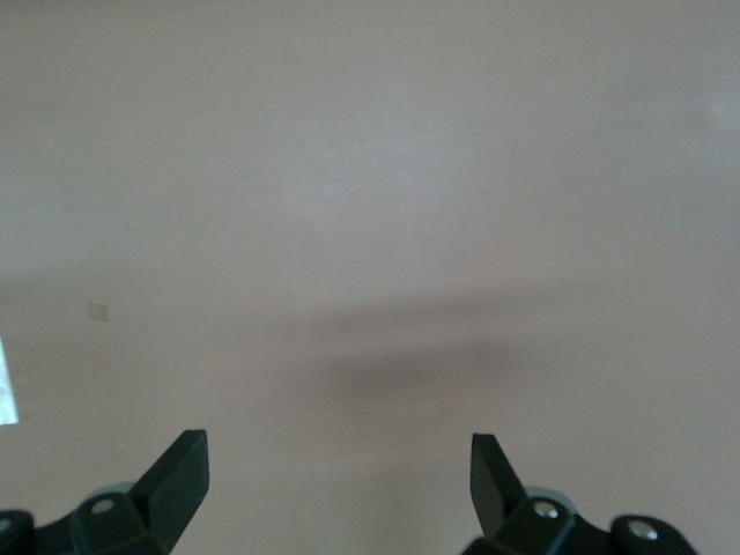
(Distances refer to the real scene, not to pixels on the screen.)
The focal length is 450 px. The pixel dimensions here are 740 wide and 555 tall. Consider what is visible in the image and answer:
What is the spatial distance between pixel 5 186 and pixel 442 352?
2.045 feet

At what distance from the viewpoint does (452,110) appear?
563 millimetres

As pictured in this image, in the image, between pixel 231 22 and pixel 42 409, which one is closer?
pixel 231 22

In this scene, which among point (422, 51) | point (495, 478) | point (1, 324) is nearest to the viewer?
point (495, 478)

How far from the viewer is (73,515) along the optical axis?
0.116 m

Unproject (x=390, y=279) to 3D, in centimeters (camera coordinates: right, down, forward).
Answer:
(2.3, 0.0, 59.2)

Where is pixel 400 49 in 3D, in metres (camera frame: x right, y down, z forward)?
(0.035, -0.287, 0.555)

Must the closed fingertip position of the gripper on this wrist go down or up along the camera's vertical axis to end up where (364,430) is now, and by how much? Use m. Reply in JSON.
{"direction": "down", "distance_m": 0.150}

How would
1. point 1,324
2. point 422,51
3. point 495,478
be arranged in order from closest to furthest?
point 495,478 < point 422,51 < point 1,324

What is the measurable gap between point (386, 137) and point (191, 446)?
496 millimetres

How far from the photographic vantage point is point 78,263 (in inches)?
23.63

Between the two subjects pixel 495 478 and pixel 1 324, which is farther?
pixel 1 324

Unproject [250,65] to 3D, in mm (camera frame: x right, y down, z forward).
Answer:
(-155, -271, 563)

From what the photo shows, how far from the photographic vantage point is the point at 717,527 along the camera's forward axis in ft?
2.048

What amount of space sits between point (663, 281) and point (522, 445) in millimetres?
289

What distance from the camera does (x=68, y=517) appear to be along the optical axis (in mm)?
116

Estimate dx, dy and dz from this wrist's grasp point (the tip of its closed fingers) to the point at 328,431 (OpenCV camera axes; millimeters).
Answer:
(-50, 152, 457)

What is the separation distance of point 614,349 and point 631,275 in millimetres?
101

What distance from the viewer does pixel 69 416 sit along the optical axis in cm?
62.8

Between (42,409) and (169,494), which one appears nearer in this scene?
(169,494)

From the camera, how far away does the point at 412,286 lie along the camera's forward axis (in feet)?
1.945

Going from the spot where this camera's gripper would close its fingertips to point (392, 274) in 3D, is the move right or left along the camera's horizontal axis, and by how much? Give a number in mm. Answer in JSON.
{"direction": "right", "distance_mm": 37}

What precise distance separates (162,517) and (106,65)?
0.628 m

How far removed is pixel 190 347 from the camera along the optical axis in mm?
611

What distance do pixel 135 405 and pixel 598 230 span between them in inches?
26.44

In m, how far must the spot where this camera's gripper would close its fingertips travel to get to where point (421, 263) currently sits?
0.439

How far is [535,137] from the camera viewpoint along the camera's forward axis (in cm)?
56.5
